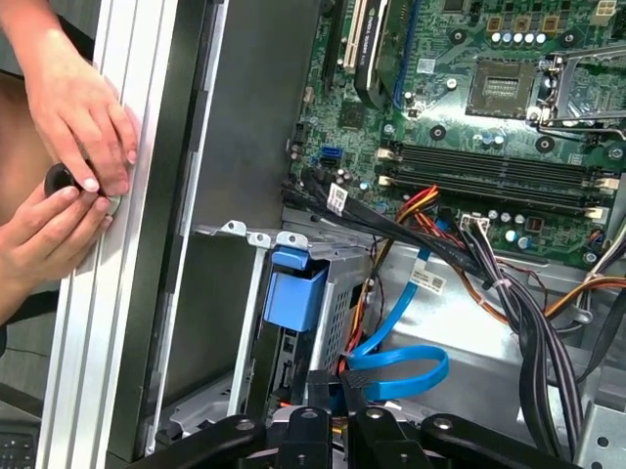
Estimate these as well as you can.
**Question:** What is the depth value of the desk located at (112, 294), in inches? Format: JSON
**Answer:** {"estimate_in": 17.7}

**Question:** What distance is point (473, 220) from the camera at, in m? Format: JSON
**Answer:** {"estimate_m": 0.270}

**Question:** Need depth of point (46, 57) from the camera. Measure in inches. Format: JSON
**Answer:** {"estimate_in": 16.0}

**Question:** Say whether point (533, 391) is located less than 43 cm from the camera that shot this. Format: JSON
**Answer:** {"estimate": true}

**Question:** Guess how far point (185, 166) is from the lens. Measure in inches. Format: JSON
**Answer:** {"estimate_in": 8.0}

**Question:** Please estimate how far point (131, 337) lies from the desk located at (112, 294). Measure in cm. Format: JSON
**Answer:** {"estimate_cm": 27.5}

